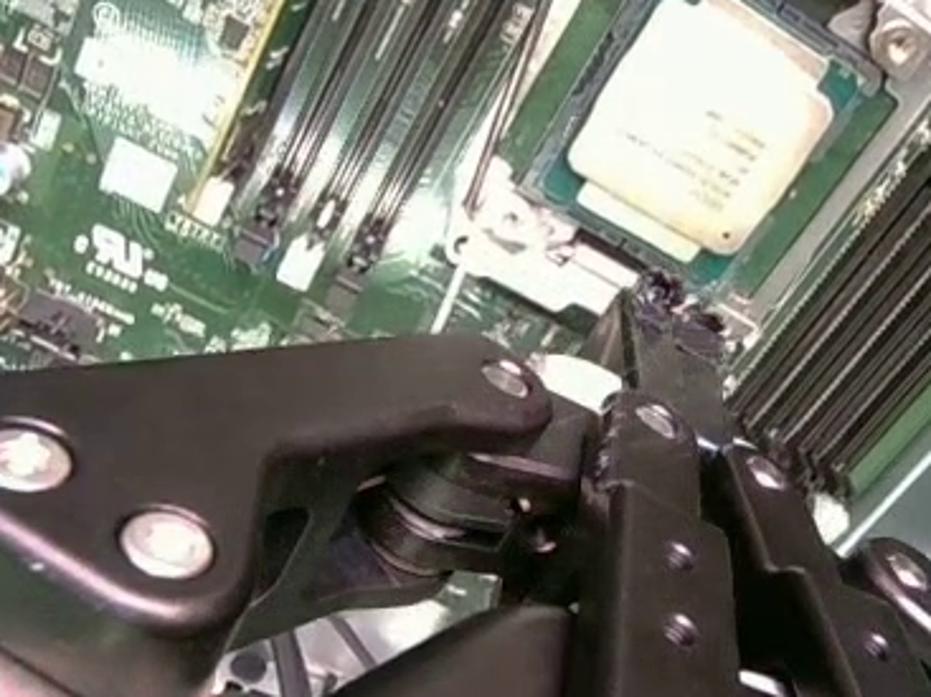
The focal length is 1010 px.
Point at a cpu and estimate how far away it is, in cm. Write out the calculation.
Pixel: (703, 117)
Edges: (647, 216), (762, 34)
Span in pixels = √((762 − 647)² + (216 − 34)²) = 215 px
Real span ≈ 4.1 cm
Depth = focal length × real span ÷ span in pixels = 1010 × 4.1 ÷ 215 = 19.3 cm
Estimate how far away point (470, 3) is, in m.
0.191
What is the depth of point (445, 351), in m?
0.113
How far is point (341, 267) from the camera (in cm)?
21.5
